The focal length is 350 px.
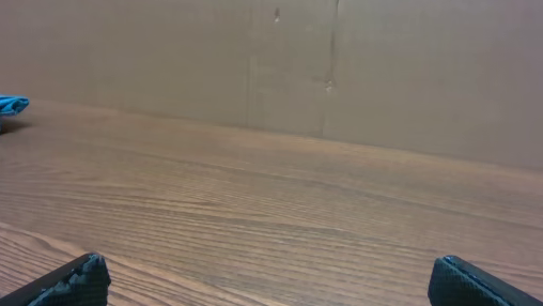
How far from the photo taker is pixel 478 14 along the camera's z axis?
0.49 metres

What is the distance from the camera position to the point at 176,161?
0.55m

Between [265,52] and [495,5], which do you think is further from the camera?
[265,52]

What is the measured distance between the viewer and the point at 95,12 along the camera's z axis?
667mm

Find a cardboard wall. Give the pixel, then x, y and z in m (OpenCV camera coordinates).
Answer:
(357,51), at (0.140, -0.165, 0.563)

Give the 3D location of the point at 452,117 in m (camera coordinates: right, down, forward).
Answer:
(0.294, -0.058, 0.561)

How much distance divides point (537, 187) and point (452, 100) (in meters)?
0.17

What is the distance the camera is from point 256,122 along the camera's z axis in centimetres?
66.9

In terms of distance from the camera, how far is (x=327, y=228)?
40.6 cm

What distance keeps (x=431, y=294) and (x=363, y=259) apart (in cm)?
28.0

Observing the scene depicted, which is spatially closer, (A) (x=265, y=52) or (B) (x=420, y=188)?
(B) (x=420, y=188)

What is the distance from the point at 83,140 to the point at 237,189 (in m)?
0.32

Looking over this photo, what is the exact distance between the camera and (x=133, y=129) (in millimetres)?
653

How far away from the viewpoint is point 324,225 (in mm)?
413

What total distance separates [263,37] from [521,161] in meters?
0.47

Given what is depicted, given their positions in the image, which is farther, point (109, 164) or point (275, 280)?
point (109, 164)

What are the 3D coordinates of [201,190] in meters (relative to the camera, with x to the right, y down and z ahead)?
(-0.095, 0.051, 0.472)

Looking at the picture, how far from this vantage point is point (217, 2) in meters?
0.59
